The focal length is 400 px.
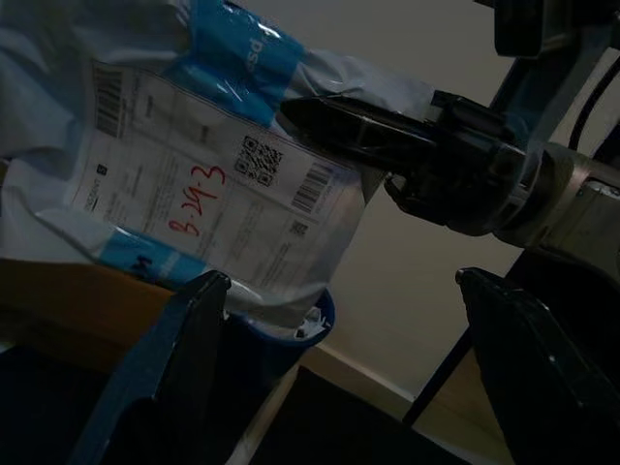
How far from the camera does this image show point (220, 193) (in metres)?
0.202

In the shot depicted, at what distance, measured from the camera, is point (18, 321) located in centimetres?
85.2

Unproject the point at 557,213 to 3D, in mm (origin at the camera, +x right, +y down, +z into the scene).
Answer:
(118, -7, 191)

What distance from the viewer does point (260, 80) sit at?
0.173 meters

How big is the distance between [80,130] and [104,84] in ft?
0.091

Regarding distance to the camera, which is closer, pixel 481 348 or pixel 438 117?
pixel 481 348

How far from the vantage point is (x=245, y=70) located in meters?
0.171

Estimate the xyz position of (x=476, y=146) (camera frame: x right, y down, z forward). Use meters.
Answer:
(0.070, -0.035, 0.172)

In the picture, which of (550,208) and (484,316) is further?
(550,208)

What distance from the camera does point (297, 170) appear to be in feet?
0.632

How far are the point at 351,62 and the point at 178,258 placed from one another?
13.1cm

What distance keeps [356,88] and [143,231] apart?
13.0cm

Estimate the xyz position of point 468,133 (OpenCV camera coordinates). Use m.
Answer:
(0.068, -0.042, 0.174)

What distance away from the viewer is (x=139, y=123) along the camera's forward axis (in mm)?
188

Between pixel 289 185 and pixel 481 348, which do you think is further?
pixel 289 185

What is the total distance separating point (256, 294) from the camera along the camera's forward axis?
221mm

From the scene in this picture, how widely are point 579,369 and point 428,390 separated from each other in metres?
0.987

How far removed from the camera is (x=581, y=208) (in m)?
0.190

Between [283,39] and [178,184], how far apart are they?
0.087 m

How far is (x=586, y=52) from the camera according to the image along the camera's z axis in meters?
0.159

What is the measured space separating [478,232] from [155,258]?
0.544 feet
